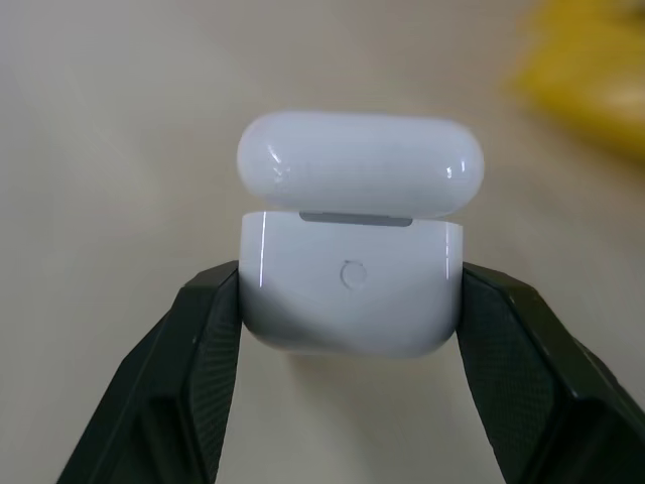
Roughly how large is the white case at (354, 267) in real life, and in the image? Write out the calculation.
True size ≈ 5.1 cm
Edge pixels: (351, 353), (362, 114)
Apparent size = √((362 − 351)² + (353 − 114)²) = 239 px
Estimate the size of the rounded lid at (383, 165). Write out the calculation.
True size ≈ 5.1 cm
Edge pixels: (237, 158), (483, 170)
Apparent size = √((483 − 237)² + (170 − 158)²) = 246 px
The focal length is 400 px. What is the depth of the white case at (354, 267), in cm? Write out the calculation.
Distance = focal length × true size ÷ apparent size = 400 × 5.1 ÷ 239 = 8.5 cm
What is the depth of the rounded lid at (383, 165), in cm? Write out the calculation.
Distance = focal length × true size ÷ apparent size = 400 × 5.1 ÷ 246 = 8.3 cm
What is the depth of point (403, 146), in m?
0.079
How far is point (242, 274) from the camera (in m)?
0.089
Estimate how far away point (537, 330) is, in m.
0.065
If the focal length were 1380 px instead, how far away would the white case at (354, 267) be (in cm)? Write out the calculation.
Distance = focal length × true size ÷ apparent size = 1380 × 5.1 ÷ 239 = 29.4 cm
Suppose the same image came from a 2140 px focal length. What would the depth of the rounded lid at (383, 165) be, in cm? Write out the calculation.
Distance = focal length × true size ÷ apparent size = 2140 × 5.1 ÷ 246 = 44.4 cm
